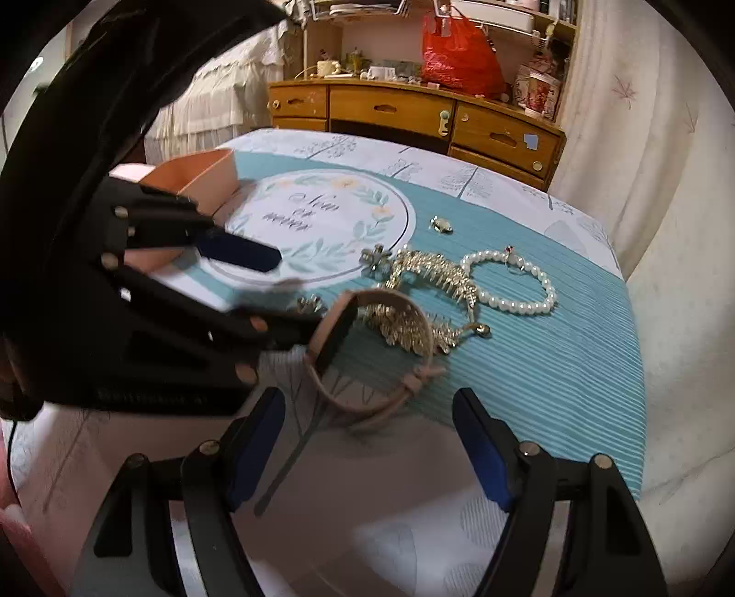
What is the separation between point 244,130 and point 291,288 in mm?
1340

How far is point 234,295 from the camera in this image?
176 mm

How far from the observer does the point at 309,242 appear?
0.700ft

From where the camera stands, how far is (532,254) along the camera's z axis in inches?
8.70

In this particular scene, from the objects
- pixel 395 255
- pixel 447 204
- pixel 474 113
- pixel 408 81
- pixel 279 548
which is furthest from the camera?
pixel 408 81

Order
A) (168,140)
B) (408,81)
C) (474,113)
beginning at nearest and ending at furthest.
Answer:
(474,113), (408,81), (168,140)

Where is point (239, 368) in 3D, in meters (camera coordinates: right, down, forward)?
(-0.040, 0.016, 0.079)

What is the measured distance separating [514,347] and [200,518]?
0.175m

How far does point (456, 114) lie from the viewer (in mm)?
693

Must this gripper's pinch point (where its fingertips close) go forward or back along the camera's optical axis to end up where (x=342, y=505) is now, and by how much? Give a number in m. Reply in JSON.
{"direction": "back", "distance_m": 0.026}

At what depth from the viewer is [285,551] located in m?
0.087

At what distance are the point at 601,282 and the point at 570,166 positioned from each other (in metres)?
0.393

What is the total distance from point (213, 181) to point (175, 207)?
0.464ft

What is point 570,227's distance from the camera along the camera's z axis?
270 mm

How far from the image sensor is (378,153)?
353 mm

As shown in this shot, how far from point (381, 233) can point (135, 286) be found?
0.612 ft

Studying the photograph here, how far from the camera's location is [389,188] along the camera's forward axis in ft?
0.915

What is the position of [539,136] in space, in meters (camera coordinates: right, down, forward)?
(0.513, -0.540, 0.597)

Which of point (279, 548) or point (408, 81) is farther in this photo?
point (408, 81)

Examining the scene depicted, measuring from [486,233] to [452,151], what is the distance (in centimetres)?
75.4

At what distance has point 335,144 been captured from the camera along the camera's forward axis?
14.94 inches

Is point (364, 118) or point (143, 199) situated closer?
point (143, 199)

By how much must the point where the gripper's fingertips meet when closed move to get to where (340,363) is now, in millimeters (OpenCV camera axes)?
(-16, -11, 19)

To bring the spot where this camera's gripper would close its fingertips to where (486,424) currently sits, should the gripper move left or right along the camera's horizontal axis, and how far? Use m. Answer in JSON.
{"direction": "right", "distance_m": 0.039}

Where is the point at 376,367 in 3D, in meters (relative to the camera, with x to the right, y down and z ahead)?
(0.004, 0.027, 0.148)

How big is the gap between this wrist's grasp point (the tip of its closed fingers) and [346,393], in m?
0.015

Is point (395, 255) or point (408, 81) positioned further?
point (408, 81)
